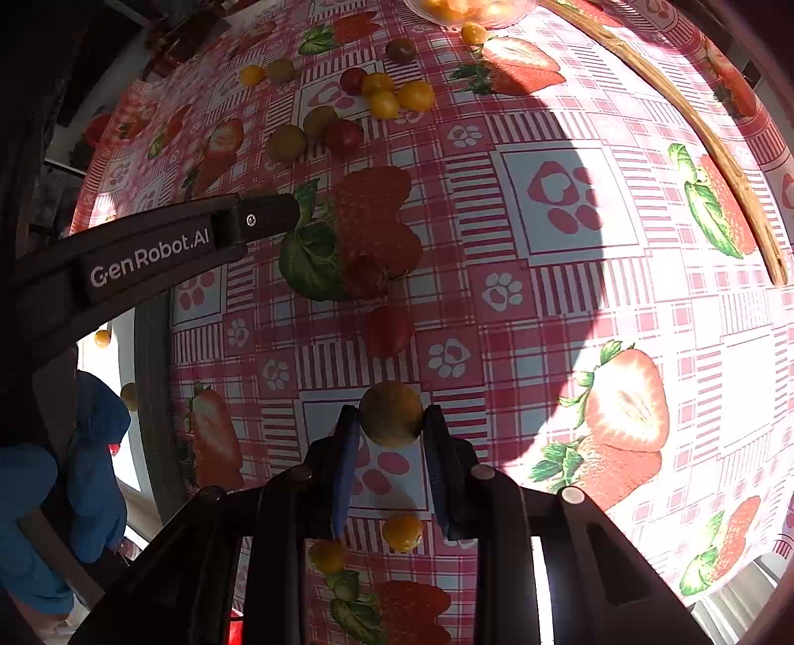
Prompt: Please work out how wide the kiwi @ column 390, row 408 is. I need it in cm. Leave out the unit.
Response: 2.4

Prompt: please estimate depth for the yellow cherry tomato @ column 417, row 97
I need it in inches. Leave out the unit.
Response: 5.3

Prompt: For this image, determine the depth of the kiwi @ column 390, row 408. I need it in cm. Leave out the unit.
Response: 10.9

